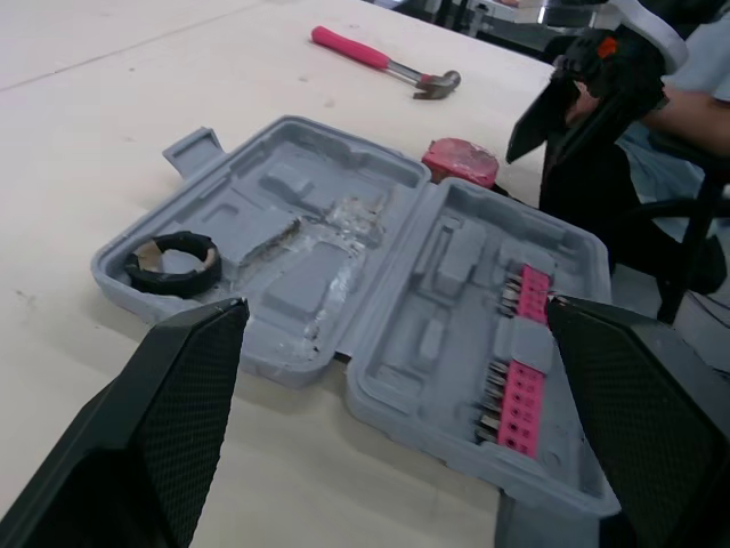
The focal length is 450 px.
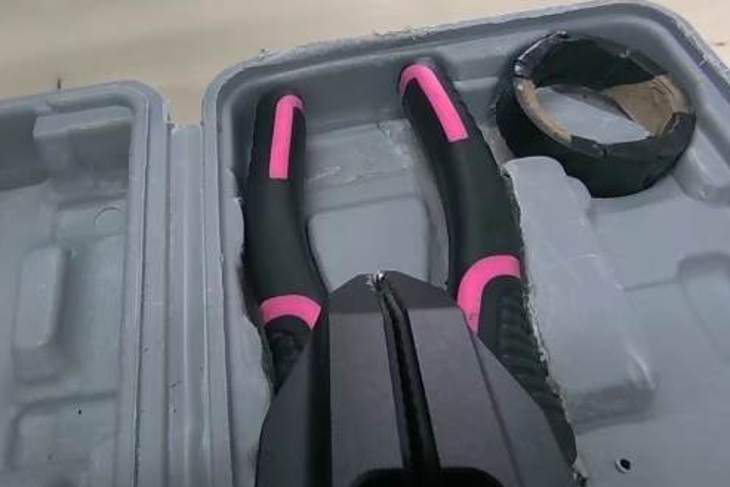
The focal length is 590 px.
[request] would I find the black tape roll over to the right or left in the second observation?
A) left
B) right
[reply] B) right
